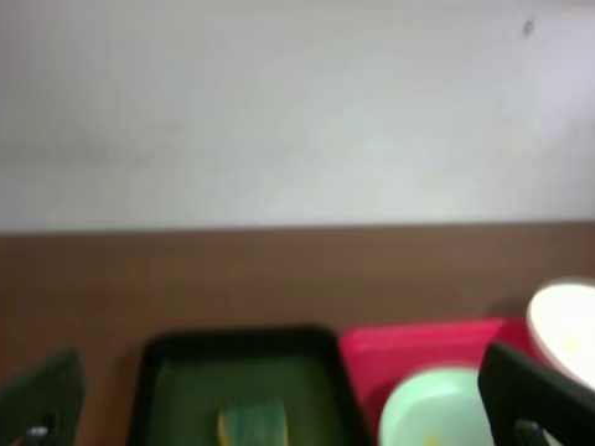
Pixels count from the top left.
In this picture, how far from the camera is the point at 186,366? 399 mm
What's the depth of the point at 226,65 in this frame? 553 mm
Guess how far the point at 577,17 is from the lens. 624 mm
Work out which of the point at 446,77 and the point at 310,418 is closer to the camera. The point at 310,418
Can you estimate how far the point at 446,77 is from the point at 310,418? 526 mm
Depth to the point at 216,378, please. 389 mm
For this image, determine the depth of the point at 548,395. 73 mm
